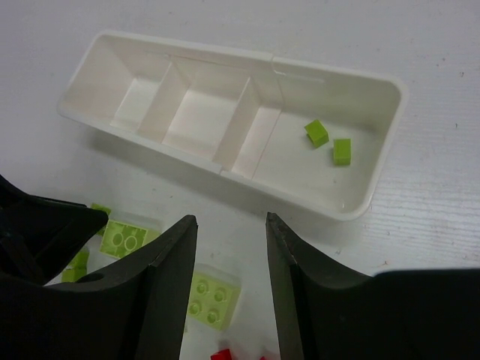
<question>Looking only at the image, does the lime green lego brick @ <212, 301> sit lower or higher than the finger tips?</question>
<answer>lower</answer>
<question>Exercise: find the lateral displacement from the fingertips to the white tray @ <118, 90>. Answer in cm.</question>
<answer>left 13.3 cm</answer>
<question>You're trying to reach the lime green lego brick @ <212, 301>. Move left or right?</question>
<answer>left</answer>
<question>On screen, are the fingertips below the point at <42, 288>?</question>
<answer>no</answer>
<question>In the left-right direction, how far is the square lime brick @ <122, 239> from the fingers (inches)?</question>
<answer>left 4.1 in</answer>
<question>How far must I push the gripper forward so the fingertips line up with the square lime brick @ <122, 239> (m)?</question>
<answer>about 0.052 m</answer>
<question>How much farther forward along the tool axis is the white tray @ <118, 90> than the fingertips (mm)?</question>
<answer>about 214 mm</answer>
